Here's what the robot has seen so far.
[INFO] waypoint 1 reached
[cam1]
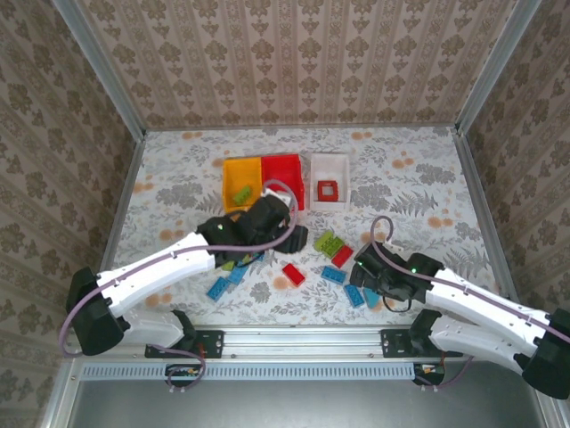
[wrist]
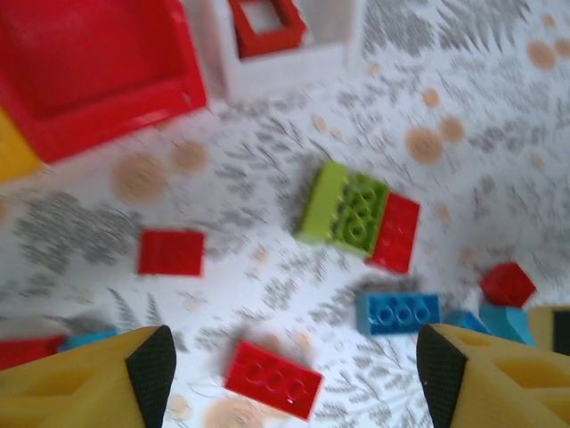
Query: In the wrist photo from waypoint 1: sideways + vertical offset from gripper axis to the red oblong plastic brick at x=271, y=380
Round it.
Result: Roughly 1 cm left and 13 cm down.
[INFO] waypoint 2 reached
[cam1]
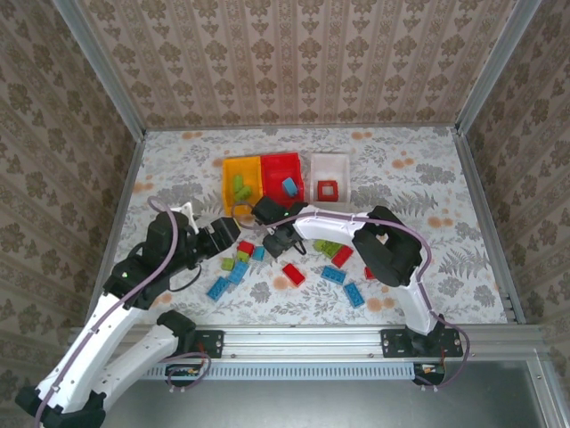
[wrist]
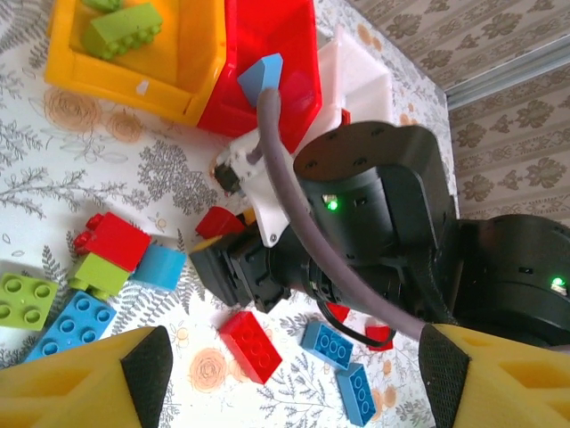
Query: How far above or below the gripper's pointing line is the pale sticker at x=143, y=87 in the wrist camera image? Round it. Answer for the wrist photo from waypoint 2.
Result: Target offset 4 cm up.
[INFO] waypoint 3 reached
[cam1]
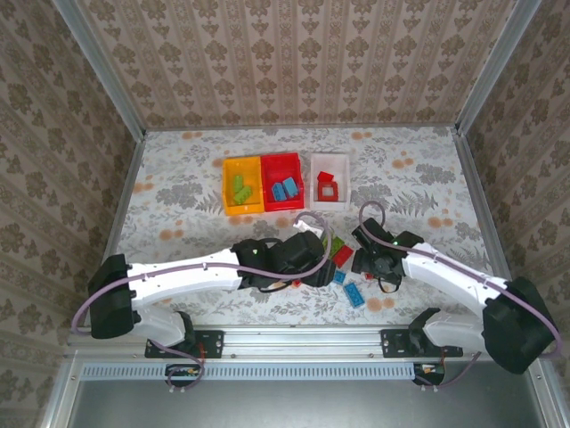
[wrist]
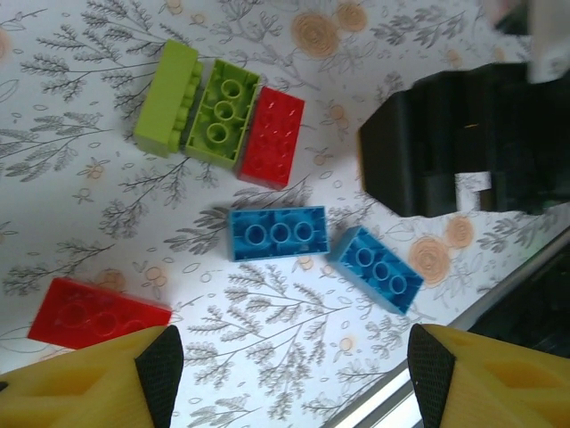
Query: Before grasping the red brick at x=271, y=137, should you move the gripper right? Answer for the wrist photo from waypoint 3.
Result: Nope
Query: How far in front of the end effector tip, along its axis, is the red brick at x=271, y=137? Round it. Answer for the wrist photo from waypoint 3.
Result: 16 cm forward.
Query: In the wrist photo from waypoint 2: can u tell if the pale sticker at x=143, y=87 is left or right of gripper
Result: My answer: left.
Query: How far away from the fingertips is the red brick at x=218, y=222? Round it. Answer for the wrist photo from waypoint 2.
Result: I estimate 25 cm.
